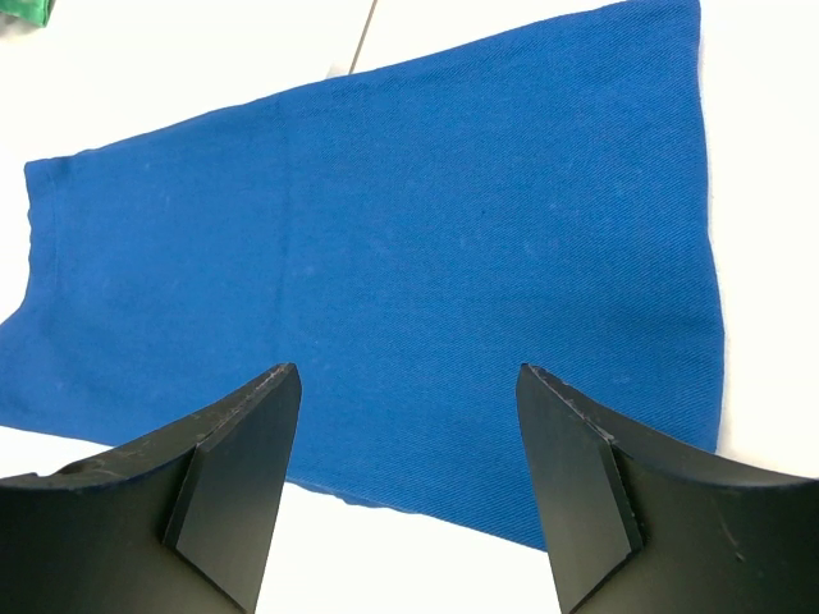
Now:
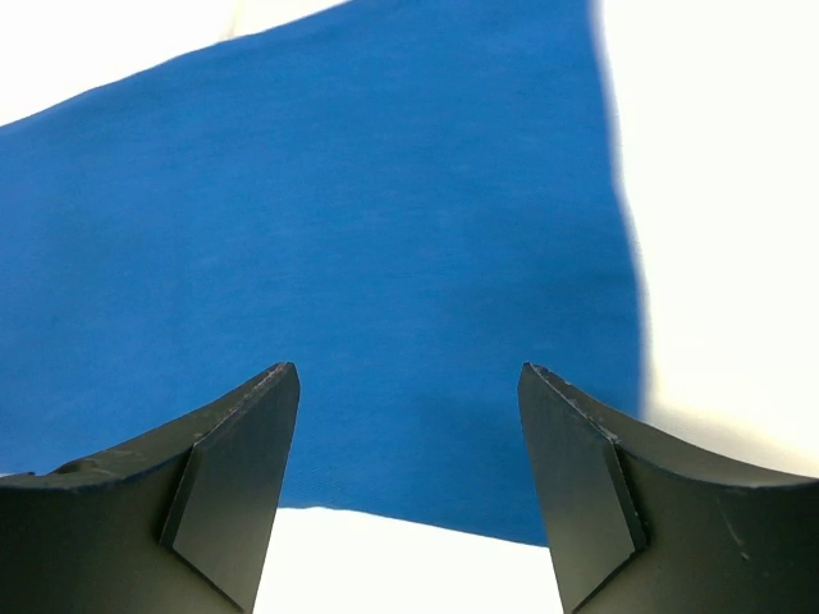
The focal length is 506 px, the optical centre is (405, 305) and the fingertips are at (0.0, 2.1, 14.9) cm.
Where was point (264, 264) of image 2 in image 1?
[358, 277]
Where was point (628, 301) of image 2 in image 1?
[707, 345]
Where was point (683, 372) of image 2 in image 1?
[760, 421]
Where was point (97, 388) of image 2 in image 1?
[194, 376]
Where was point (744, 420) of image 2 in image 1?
out of view
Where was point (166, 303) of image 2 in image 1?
[264, 305]
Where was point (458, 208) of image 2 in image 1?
[545, 242]
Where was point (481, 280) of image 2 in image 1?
[562, 312]
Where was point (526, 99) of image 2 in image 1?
[621, 148]
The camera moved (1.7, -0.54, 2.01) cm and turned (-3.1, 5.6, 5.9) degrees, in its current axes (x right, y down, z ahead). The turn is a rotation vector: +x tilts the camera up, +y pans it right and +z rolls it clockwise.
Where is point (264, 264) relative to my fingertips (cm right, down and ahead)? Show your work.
In image 1: (358, 277)
Lens distortion: small
With the camera's turn undone = (358, 277) rotated by (3.1, -5.6, -5.9) degrees = (303, 257)
Parallax in x = 303 − 264 = 39 px
Pixels from centre = 303 − 405 = -102 px
Depth = (focal length × move right − pixels from centre × move ahead) / parallax = (506 × 1.7 − (-102) × 2.01) / 39 = (860.2 − (-205.02)) / 39 = 1065.22 / 39 = 27.3 cm
Right of the camera = (x − centre x) × depth / focal length = (264 − 405) × 27.3 / 506 = -7.6 cm
Down from the camera = (y − centre y) × depth / focal length = (264 − 305) × 27.3 / 506 = -2.2 cm
Offset = (right, down, depth) − fingertips = (-7.6, -2.2, 27.3) − (0.0, 2.1, 14.9) = (-7.6, -4.3, 12.4) cm
Between the fingers? no
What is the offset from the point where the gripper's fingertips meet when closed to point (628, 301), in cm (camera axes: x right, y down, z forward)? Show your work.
In image 1: (707, 345)
Lens distortion: small, but there's too little parallax to triangulate reliably
Estimated depth ≈ 21.2 cm
Right of the camera ≈ 9.5 cm
Down from the camera ≈ -0.2 cm
Offset = (right, down, depth) − fingertips = (9.5, -0.2, 21.2) − (0.0, 2.1, 14.9) = (9.5, -2.3, 6.3) cm
Between the fingers? no
